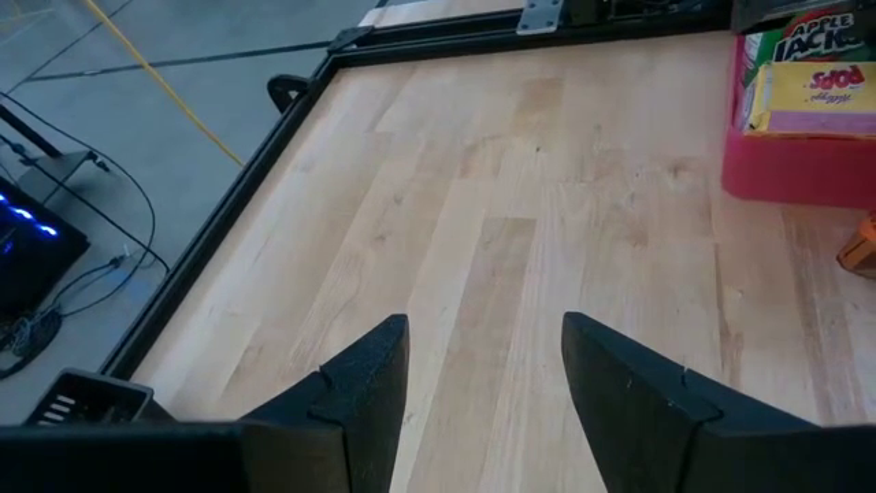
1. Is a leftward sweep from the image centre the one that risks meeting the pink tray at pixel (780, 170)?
no
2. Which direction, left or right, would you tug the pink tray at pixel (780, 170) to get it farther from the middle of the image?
right
